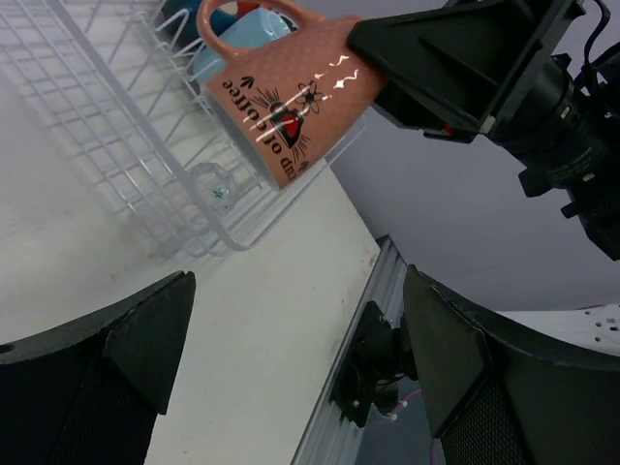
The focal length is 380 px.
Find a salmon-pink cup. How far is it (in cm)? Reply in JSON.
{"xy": [289, 96], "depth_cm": 17.3}
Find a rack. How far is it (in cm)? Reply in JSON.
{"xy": [100, 67], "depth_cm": 25.4}
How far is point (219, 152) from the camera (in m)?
0.480
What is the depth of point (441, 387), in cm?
10.9
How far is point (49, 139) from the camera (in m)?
0.319
